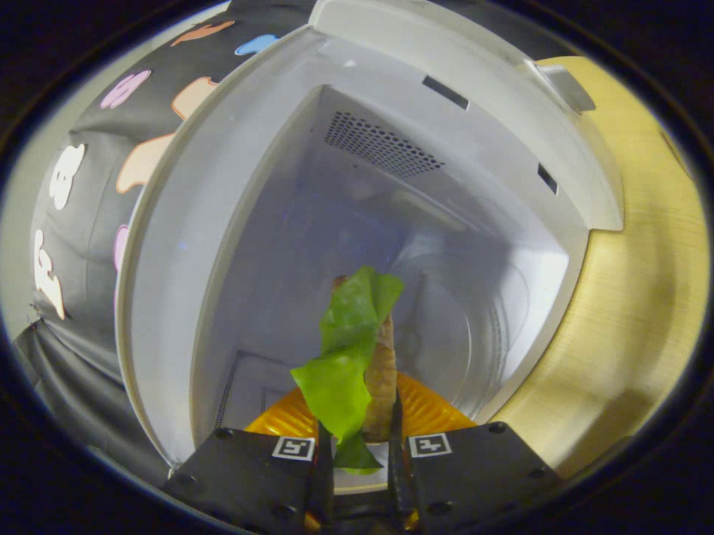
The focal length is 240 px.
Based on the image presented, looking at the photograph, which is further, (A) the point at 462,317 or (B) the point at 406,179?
(A) the point at 462,317

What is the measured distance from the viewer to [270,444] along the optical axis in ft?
0.184

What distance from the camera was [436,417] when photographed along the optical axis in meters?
0.080

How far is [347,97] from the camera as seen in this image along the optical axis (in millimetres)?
67

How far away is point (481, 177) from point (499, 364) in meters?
0.134

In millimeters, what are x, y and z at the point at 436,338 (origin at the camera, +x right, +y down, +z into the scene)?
(69, 69, 190)

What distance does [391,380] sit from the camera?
0.343ft

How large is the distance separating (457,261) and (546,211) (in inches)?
4.56

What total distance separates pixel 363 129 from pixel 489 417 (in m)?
0.230

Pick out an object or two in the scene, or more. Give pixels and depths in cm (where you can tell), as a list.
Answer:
- glass turntable [473, 334]
- lettuce leaf [343, 357]
- microwave [399, 148]: 9.8 cm

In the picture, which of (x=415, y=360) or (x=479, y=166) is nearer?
(x=479, y=166)

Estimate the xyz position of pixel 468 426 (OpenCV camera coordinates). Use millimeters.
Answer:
(47, 74, 70)

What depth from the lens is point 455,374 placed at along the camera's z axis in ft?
0.514

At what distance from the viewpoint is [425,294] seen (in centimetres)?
22.7

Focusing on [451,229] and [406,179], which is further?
[451,229]

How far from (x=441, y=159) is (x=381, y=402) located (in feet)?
0.419

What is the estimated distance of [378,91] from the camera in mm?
63

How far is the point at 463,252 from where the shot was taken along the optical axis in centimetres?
20.4
